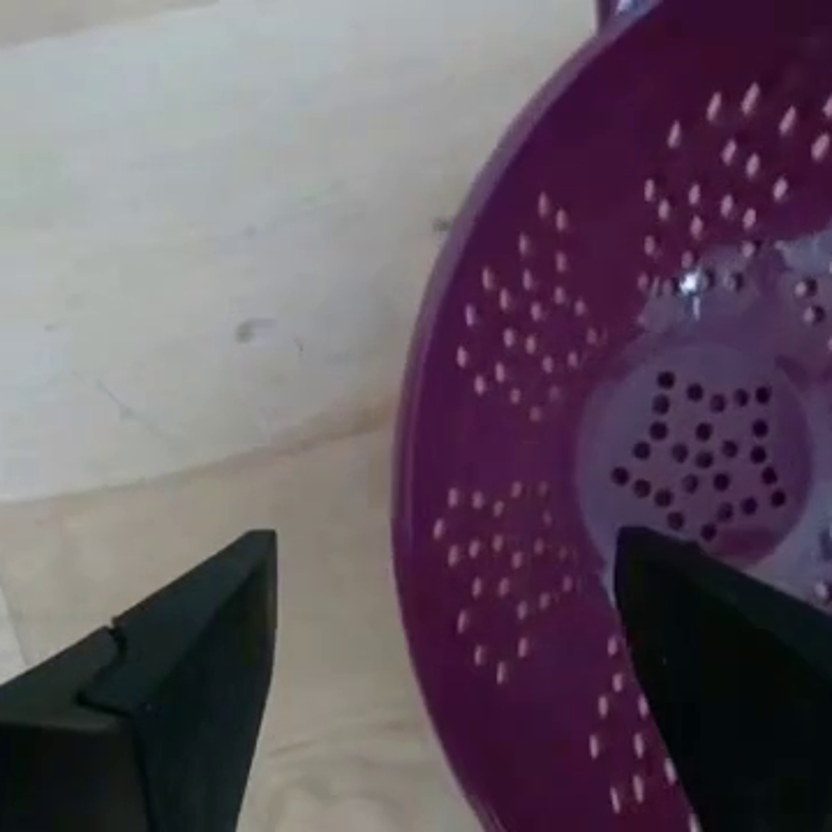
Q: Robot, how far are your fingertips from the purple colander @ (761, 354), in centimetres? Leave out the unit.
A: 8.7
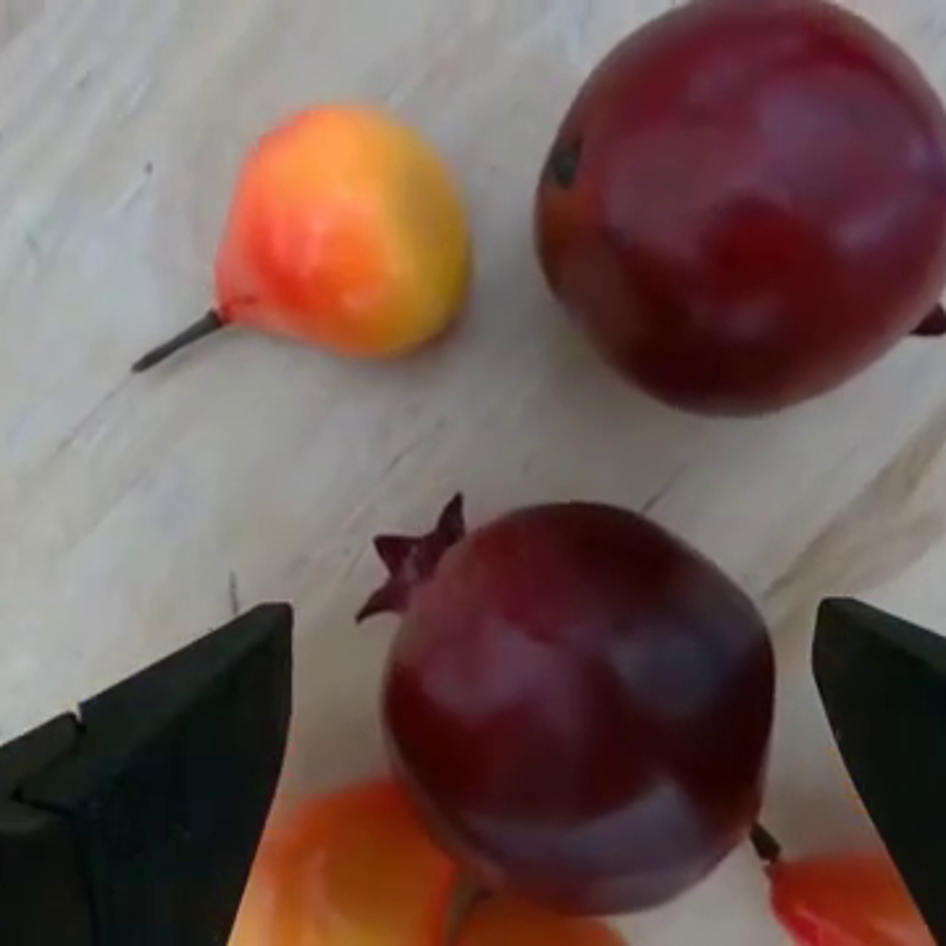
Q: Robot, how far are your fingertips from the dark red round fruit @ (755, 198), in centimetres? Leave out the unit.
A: 5.7
